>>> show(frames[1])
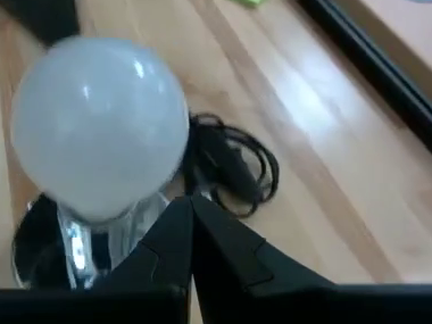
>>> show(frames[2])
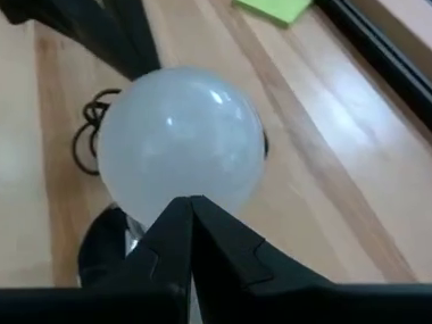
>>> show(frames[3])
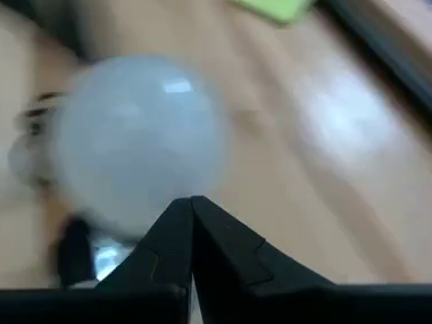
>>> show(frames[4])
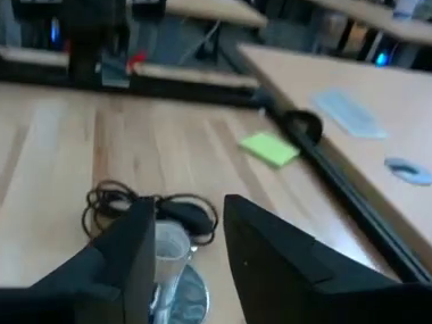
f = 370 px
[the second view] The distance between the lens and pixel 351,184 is 0.307m.
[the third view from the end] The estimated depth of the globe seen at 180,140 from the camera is 0.122m.
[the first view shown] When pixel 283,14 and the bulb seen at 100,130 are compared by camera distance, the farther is pixel 283,14.
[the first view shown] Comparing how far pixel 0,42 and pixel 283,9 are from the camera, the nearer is pixel 0,42.
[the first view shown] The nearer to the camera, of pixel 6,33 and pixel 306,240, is pixel 306,240.
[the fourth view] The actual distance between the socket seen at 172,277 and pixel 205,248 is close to 0.118m.
